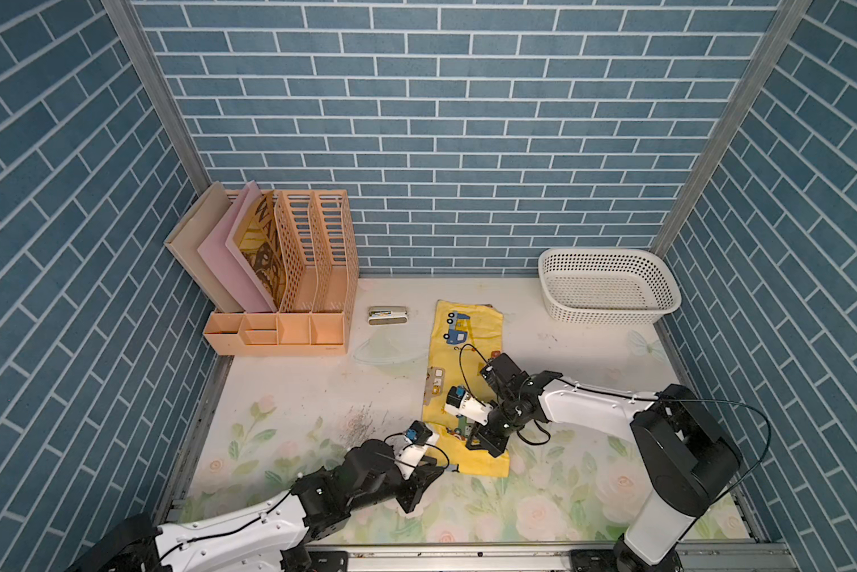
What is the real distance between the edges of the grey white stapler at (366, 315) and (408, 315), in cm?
11.3
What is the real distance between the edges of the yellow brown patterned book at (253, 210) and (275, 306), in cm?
23.6
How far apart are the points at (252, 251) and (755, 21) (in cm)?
110.9
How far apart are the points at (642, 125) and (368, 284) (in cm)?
78.4
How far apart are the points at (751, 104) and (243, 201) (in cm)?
111.6
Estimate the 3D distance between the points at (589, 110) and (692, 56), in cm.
20.2
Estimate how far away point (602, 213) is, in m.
1.10
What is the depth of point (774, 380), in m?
0.80
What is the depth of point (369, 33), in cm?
78.6
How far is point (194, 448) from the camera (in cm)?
92.8
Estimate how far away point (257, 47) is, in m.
0.81
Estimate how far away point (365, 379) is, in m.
1.02
